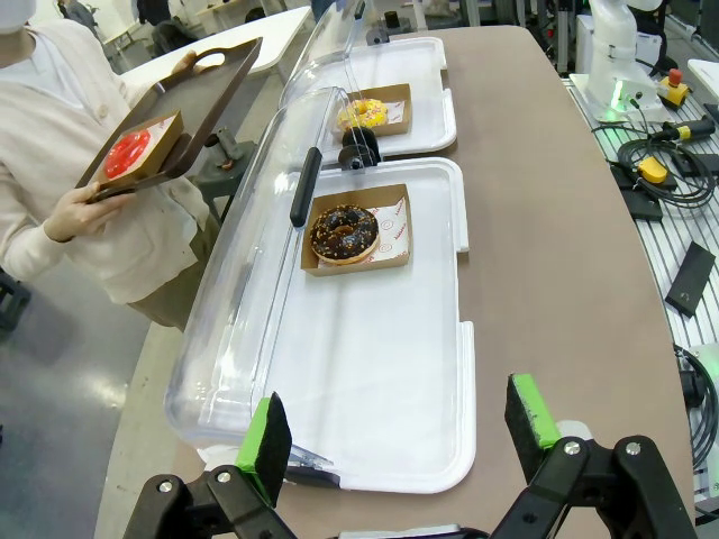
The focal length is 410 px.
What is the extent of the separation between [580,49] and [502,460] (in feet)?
8.150

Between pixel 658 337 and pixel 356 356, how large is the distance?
359 mm

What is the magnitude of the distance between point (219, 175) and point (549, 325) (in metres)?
1.460

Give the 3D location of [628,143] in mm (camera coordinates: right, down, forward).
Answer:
(603, -295, 736)

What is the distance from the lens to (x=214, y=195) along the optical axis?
1626 mm

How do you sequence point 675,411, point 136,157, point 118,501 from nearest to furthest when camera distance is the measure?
point 675,411
point 136,157
point 118,501

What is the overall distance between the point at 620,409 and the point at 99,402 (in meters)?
1.953

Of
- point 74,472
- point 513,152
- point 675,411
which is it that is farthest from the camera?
point 74,472

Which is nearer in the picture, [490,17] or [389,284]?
[389,284]

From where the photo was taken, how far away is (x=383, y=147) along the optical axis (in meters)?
0.634

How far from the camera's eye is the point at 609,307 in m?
0.418

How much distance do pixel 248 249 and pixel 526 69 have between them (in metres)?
0.734

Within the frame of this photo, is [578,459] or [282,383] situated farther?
[282,383]

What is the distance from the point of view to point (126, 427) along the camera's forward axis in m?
1.449

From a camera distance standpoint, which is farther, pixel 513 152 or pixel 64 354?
pixel 64 354

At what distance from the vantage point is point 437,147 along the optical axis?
23.70 inches

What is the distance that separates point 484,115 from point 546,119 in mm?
112

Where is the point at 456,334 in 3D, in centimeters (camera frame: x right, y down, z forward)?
(10.4, 6.2, 42.2)

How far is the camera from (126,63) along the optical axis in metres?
3.620

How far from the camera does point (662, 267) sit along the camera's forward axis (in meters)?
0.572

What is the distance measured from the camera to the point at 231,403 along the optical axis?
289 millimetres

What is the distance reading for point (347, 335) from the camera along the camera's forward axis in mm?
473

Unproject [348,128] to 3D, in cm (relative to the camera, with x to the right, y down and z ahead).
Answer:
(-1.5, -23.6, 62.7)
